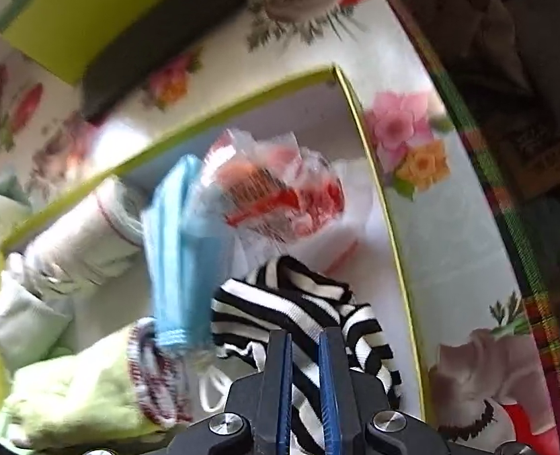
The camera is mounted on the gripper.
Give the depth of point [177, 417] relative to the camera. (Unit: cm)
17.0 centimetres
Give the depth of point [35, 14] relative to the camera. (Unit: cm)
27.2 centimetres
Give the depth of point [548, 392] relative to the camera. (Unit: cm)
11.6 centimetres
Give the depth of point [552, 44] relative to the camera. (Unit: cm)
31.2 centimetres
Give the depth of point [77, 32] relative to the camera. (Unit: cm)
30.6 centimetres
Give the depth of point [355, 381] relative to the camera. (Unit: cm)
9.5 centimetres
